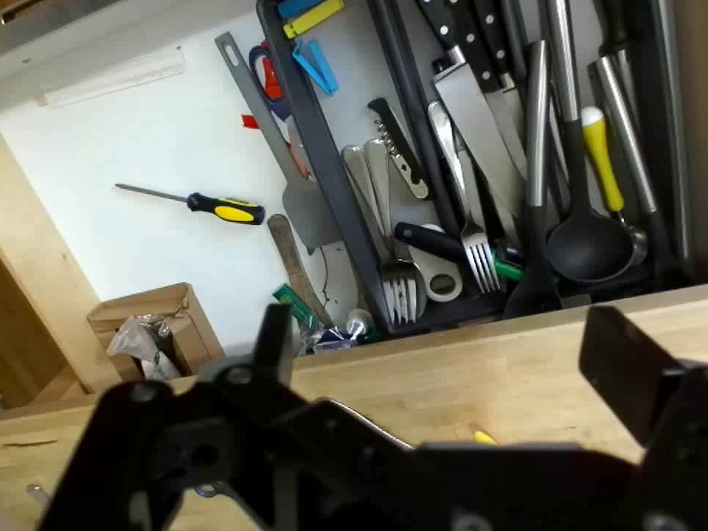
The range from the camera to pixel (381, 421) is 0.544 meters.
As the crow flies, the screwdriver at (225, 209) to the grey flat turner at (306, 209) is 0.098 meters.
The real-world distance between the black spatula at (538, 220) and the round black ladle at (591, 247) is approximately 0.073 meters.
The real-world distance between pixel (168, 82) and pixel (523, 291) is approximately 0.460 meters.
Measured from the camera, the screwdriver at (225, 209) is 0.644 meters away.
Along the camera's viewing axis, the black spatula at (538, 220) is 0.562 meters out.
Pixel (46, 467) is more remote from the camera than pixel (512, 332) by 0.180 meters.
